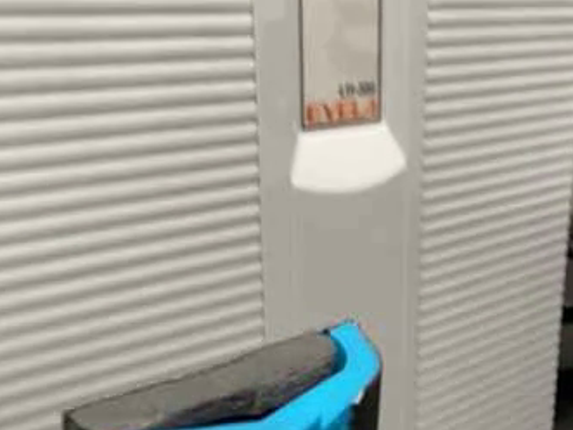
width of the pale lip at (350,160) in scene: 2.4 centimeters
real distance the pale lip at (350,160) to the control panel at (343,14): 5.0 centimeters
